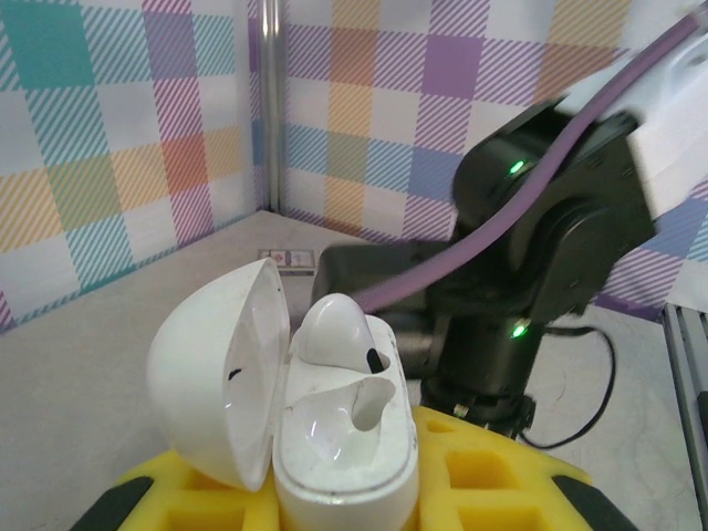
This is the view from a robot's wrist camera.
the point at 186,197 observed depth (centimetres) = 74
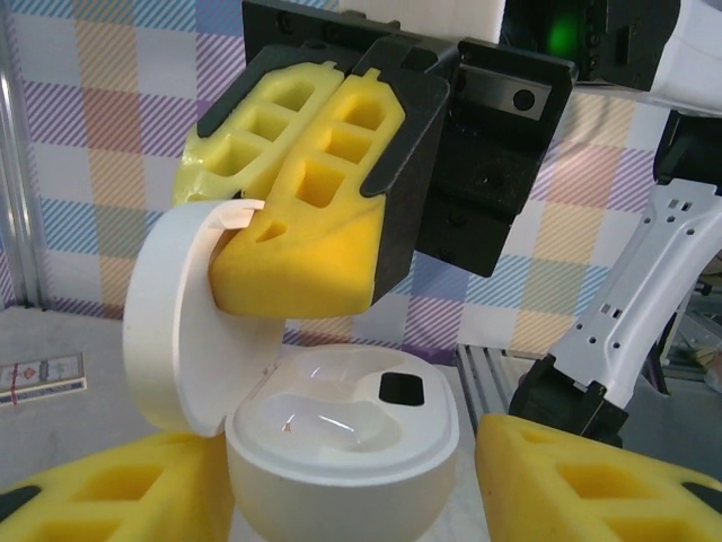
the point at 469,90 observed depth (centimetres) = 13
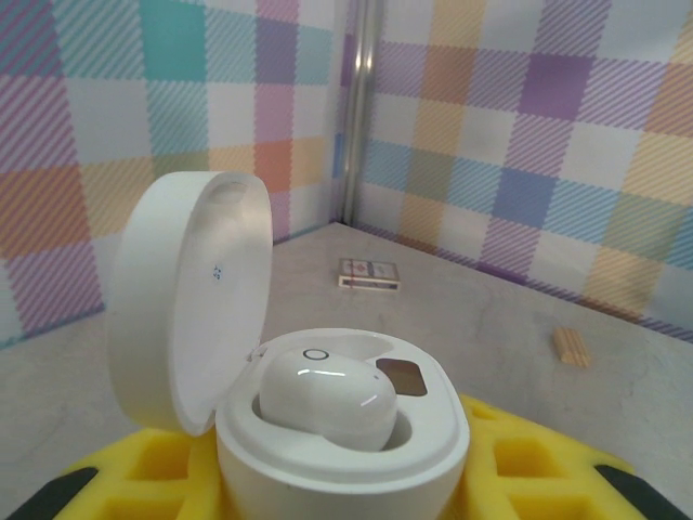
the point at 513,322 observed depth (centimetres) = 57
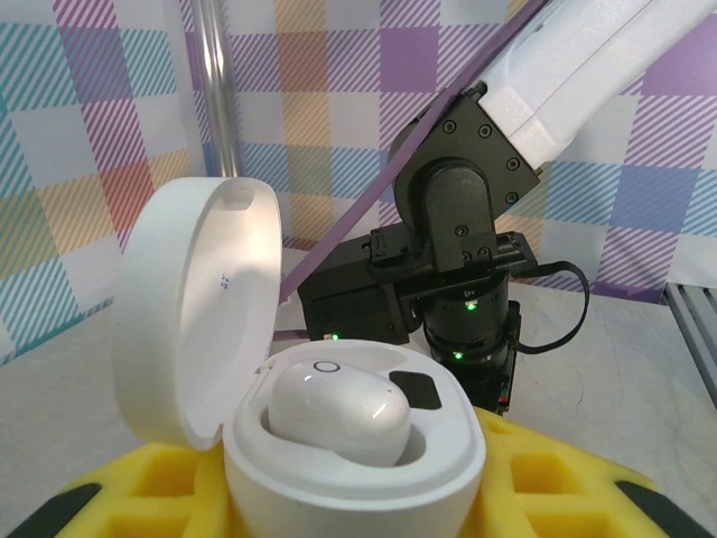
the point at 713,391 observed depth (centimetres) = 43
